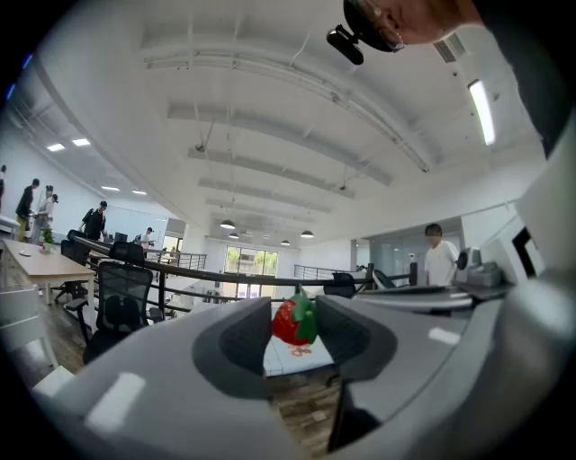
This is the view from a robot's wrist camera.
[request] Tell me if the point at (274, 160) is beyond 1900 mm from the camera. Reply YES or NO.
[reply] YES
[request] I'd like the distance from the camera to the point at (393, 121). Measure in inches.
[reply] 58.7
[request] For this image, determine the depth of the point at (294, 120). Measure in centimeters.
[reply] 210.8
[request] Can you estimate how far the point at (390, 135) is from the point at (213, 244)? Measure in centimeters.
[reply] 736.3
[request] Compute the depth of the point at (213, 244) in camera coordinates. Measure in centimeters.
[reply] 605.0
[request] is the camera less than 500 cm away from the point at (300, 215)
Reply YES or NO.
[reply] NO
